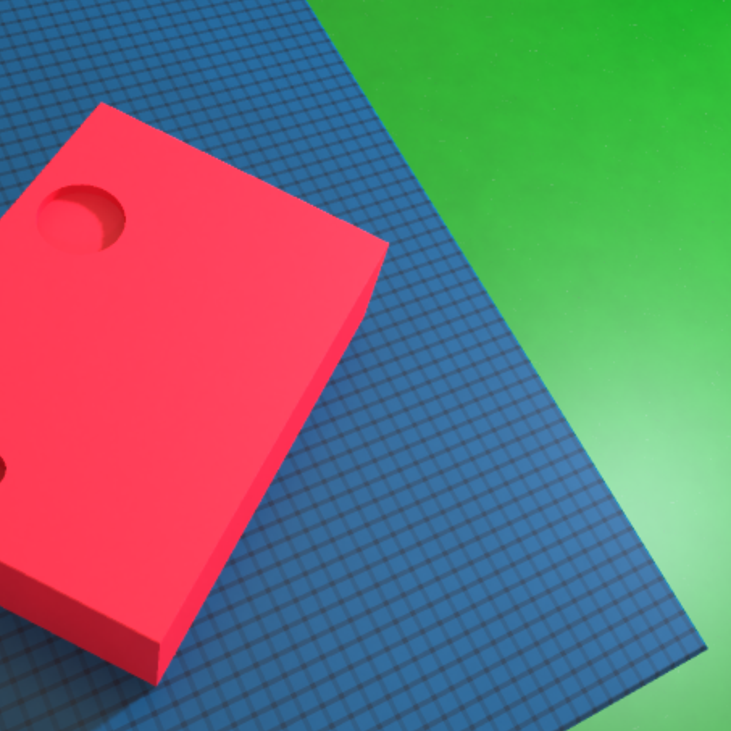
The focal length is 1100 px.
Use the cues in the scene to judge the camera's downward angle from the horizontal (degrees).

60

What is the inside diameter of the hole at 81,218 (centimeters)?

4

